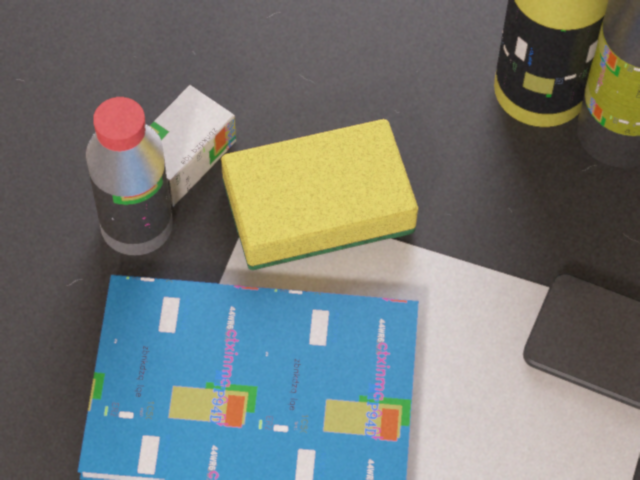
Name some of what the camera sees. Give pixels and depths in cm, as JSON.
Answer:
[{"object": "book", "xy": [249, 384], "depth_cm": 107.1}, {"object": "box", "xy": [192, 139], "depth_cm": 113.6}]

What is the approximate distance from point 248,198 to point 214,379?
0.123m

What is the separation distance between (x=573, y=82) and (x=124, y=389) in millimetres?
356

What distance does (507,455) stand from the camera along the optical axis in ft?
3.489

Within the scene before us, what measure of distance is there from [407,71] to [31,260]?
29.1 centimetres

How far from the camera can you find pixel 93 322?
1.107 metres

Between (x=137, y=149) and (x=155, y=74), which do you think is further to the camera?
(x=155, y=74)

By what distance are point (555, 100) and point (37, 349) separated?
37.8cm

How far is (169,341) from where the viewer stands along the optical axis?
1.085m

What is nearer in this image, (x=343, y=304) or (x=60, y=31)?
(x=343, y=304)

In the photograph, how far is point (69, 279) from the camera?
1.122m

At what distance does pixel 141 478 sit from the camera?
1.047 meters

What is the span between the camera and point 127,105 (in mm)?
1036

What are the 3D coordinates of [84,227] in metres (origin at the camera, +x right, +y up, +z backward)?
(-0.155, 0.008, -1.141)

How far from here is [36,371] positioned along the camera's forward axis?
1.090 metres

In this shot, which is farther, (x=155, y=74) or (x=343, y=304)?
(x=155, y=74)

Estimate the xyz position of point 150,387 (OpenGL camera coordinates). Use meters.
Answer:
(-0.105, -0.091, -1.070)

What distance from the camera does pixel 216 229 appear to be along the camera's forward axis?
114.1 centimetres
